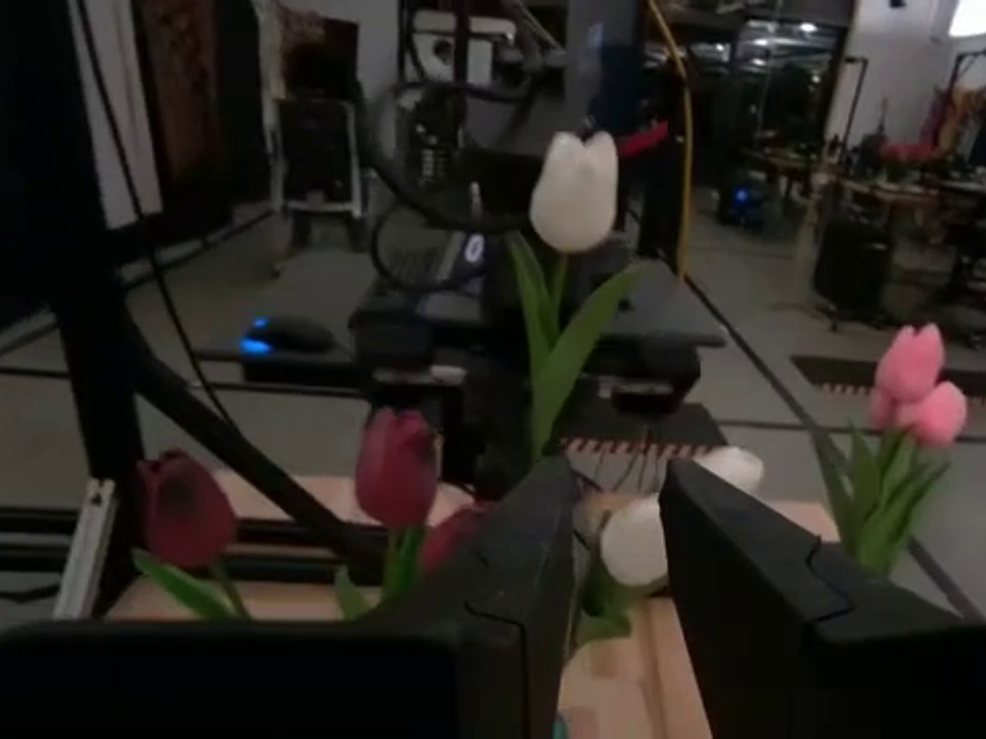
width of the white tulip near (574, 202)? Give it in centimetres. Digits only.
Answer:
3.9
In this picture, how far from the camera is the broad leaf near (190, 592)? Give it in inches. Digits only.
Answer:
11.3
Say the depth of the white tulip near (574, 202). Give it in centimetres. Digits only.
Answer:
30.1
